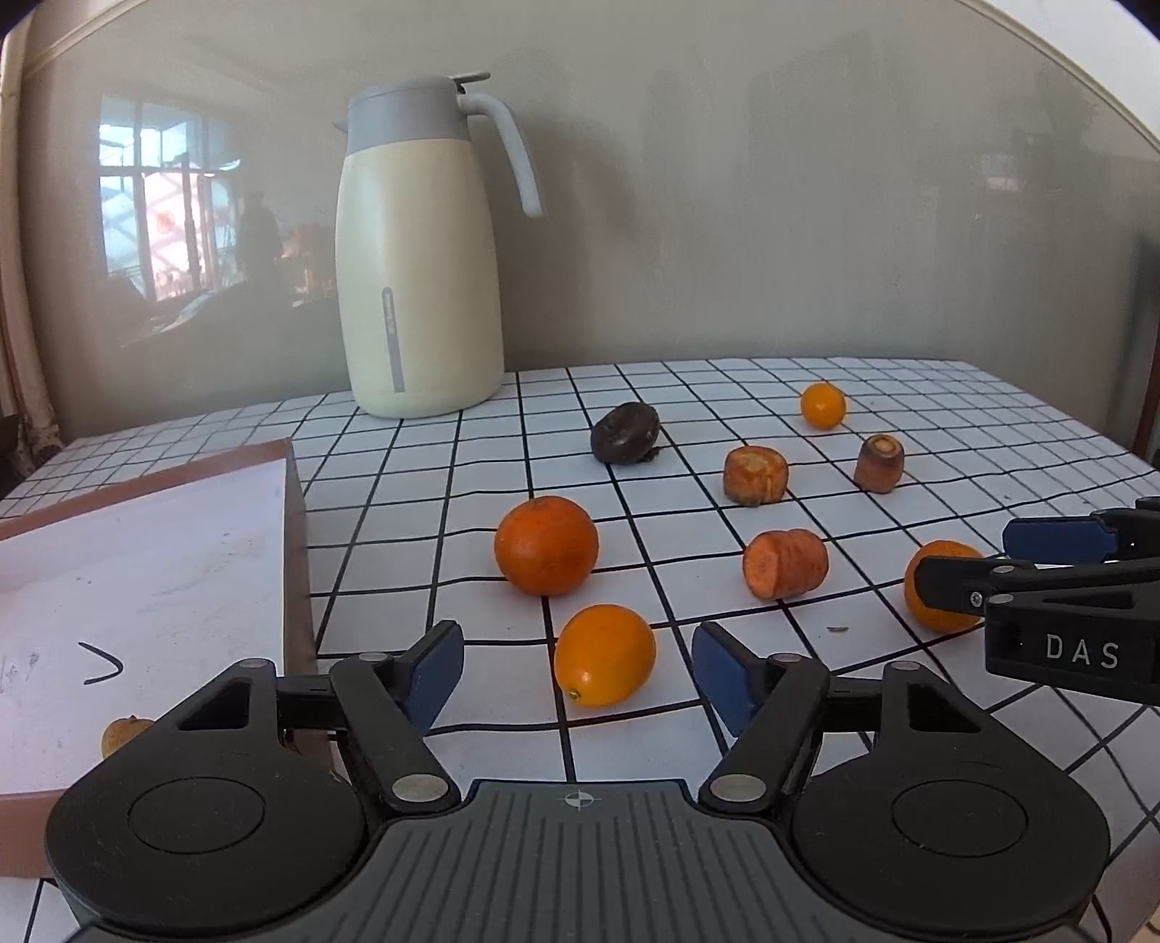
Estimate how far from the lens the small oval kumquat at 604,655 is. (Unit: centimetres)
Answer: 16cm
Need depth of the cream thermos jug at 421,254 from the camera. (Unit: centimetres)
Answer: 35cm
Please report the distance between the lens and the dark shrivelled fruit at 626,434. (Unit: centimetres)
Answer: 31cm
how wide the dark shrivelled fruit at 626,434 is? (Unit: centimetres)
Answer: 4cm
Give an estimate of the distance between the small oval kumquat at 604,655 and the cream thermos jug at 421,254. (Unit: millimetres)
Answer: 316mm
